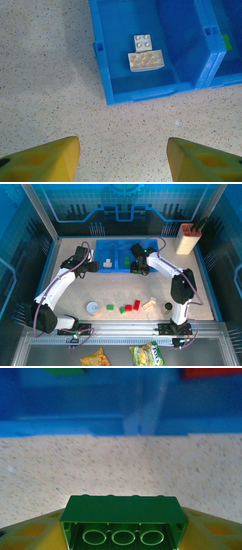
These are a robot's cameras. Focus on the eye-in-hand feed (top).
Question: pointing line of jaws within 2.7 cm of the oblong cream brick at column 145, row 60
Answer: no

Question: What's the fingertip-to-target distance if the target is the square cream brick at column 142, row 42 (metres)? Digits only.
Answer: 0.230

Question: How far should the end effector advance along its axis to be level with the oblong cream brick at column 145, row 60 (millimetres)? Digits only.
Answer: 202

